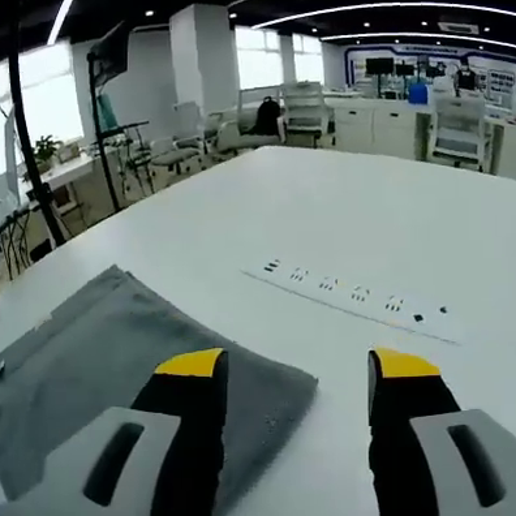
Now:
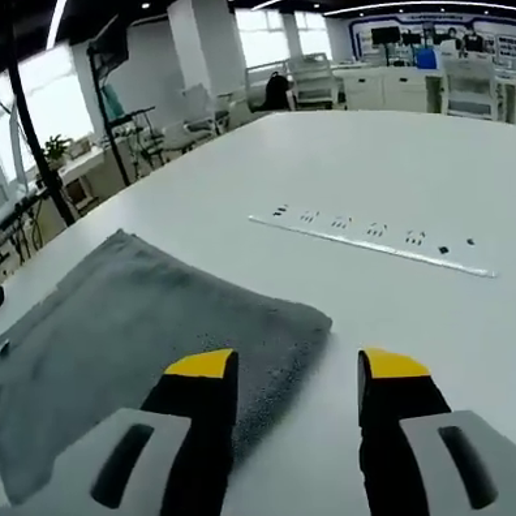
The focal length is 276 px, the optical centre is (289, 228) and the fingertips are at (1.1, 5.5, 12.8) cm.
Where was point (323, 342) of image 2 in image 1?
[311, 401]
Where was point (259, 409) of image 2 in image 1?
[255, 454]
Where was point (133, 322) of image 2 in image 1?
[134, 368]
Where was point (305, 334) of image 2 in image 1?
[295, 393]
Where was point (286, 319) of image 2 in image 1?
[279, 378]
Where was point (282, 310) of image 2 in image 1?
[275, 370]
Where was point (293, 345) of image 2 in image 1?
[285, 402]
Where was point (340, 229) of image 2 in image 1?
[327, 292]
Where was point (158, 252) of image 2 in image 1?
[156, 297]
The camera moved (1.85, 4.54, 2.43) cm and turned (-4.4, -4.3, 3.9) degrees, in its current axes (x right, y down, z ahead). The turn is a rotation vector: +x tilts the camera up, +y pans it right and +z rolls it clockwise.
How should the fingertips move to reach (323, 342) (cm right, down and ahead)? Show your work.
Match in image 1: (311, 401)
Lens distortion: too large to triangulate
Estimated depth ≈ 18.4 cm
Right of the camera ≈ 2.4 cm
Down from the camera ≈ 8.1 cm
Offset = (right, down, depth) - fingertips = (2.4, 8.1, 18.4) - (1.1, 5.5, 12.8) = (1.3, 2.6, 5.6) cm
Between the fingers? no
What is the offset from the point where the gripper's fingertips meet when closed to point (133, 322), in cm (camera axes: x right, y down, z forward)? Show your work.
Match in image 1: (134, 368)
Lens distortion: too large to triangulate
Estimated depth ≈ 22.9 cm
Right of the camera ≈ -15.4 cm
Down from the camera ≈ 9.3 cm
Offset = (right, down, depth) - fingertips = (-15.4, 9.3, 22.9) - (1.1, 5.5, 12.8) = (-16.5, 3.8, 10.1) cm
Between the fingers? no
